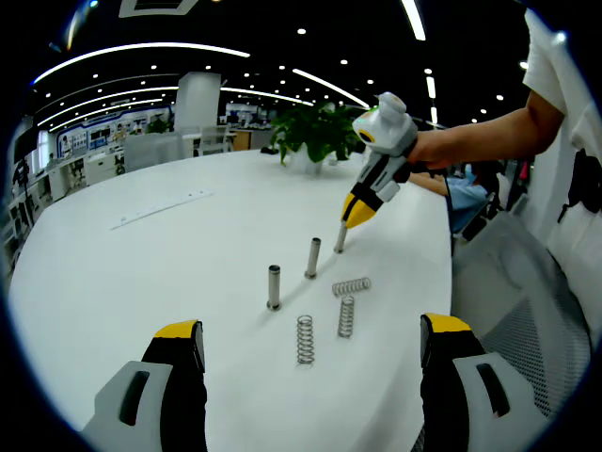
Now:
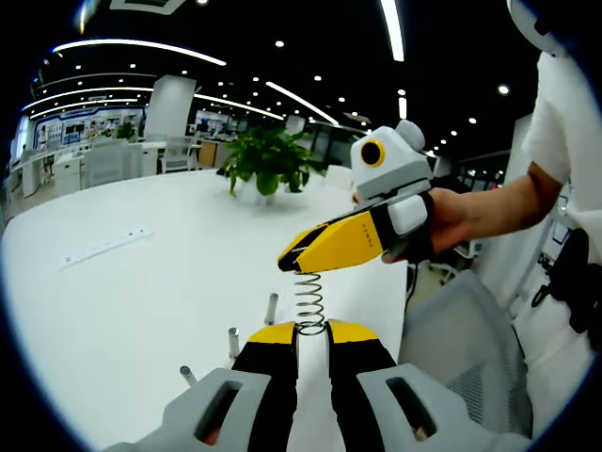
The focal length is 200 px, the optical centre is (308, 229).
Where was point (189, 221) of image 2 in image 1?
[246, 185]
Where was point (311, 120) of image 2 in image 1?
[341, 104]
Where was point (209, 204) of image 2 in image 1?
[261, 173]
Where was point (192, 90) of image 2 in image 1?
[218, 84]
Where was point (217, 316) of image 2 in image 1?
[289, 248]
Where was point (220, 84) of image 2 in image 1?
[246, 75]
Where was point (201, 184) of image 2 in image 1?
[248, 159]
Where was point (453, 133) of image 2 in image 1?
[483, 111]
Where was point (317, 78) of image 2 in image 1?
[343, 62]
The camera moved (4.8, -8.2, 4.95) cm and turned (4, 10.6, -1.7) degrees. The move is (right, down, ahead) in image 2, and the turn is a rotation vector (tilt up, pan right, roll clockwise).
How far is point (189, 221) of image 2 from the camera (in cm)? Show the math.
In image 1: (246, 185)
Lens distortion: too large to triangulate
Estimated depth ≈ 49.6 cm
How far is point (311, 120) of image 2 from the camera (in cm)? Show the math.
In image 1: (341, 104)
Lens distortion: too large to triangulate
Estimated depth ≈ 548.7 cm
